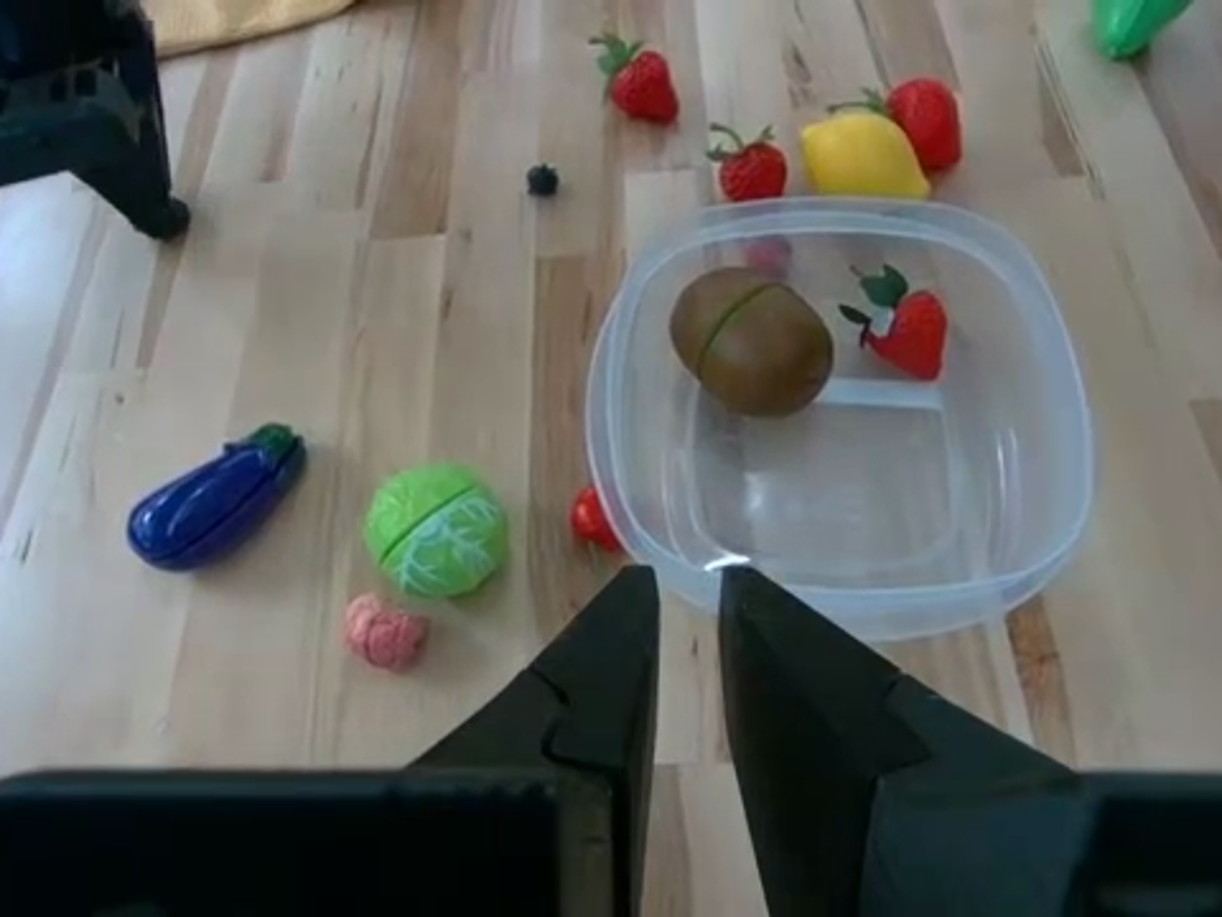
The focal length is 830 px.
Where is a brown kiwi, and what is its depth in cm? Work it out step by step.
Position in the image: (754, 345)
Edges: (693, 282), (811, 400)
Size in pixels = sqrt((811 - 693)^2 + (400 - 282)^2) = 167 px
Real size: about 6.8 cm
Depth = focal length * real size / size in pixels = 830 * 6.8 / 167 = 33.8 cm
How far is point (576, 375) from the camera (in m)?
0.355
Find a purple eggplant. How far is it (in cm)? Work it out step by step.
Position in the image: (204, 510)
Edges: (200, 468), (246, 538)
Size in pixels = sqrt((246 - 200)^2 + (538 - 468)^2) = 84 px
Real size: about 3.2 cm
Depth = focal length * real size / size in pixels = 830 * 3.2 / 84 = 31.6 cm
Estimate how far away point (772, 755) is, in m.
0.083
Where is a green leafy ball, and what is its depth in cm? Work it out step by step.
Position in the image: (436, 520)
Edges: (386, 481), (485, 580)
Size in pixels = sqrt((485 - 386)^2 + (580 - 481)^2) = 140 px
Real size: about 5.1 cm
Depth = focal length * real size / size in pixels = 830 * 5.1 / 140 = 30.2 cm
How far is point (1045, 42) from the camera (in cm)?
42.7
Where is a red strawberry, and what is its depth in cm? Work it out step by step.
Position in the image: (922, 105)
Edges: (907, 83), (957, 160)
Size in pixels = sqrt((957 - 907)^2 + (160 - 83)^2) = 92 px
Real size: about 4.3 cm
Depth = focal length * real size / size in pixels = 830 * 4.3 / 92 = 38.8 cm
